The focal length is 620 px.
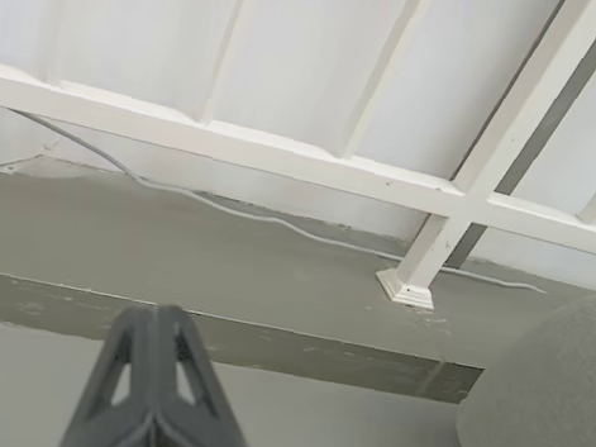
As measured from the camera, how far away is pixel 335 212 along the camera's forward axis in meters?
1.154

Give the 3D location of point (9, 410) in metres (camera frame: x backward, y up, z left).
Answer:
(-0.590, -0.196, 0.297)

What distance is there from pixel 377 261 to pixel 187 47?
1.486ft

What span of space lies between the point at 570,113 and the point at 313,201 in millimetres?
413

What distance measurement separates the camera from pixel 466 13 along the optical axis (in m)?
1.060

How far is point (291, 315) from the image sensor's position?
2.726 ft

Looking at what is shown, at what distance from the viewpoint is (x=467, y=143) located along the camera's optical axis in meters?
1.195

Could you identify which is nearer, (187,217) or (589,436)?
(589,436)

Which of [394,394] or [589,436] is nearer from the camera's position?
[589,436]

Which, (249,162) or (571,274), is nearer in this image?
(249,162)

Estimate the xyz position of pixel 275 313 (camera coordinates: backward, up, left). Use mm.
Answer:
(-821, -116, 29)

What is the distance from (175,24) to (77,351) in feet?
1.698

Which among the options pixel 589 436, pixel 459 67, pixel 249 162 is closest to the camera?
pixel 589 436

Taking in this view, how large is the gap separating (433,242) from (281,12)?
40.4 cm

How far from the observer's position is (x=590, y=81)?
3.646 feet

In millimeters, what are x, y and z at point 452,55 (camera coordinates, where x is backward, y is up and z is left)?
(-1093, 260, -230)

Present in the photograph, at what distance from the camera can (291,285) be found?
0.898m

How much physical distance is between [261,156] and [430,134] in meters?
0.445

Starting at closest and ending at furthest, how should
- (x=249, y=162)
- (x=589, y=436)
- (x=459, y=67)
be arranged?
(x=589, y=436), (x=249, y=162), (x=459, y=67)

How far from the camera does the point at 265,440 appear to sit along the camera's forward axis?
71.8 centimetres

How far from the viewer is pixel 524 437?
2.069 feet

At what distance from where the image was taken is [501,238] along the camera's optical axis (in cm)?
123.4

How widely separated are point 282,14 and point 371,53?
6.21 inches
